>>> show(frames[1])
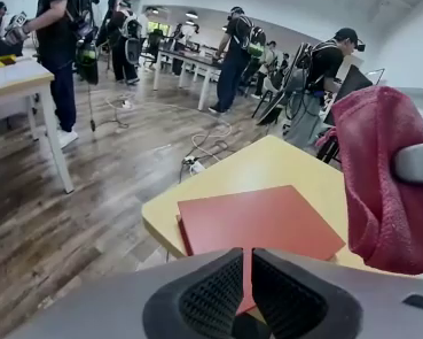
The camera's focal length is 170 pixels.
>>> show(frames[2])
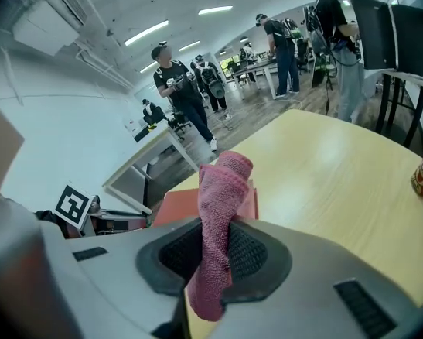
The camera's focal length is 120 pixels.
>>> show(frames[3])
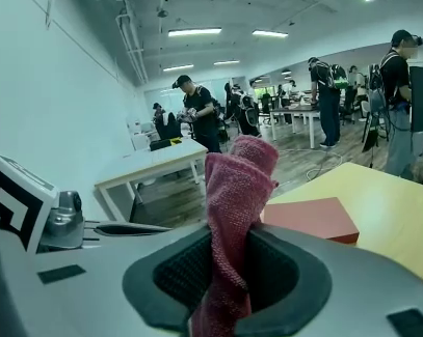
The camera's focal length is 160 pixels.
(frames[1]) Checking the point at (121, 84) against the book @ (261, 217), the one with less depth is the book @ (261, 217).
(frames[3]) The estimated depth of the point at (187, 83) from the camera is 6 ft.
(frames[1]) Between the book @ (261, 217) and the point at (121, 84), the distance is 11 ft.
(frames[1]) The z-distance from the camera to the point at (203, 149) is 6 ft.
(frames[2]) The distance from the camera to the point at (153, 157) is 7 ft.
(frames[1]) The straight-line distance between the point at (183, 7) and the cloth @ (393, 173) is 22 ft.
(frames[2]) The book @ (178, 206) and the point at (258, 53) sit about 11 ft from each other.
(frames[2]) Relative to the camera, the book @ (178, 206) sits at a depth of 1 ft.
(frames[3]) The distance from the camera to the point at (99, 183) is 4 ft.
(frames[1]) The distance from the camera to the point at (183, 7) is 14 ft.
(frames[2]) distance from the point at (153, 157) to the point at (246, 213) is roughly 7 ft
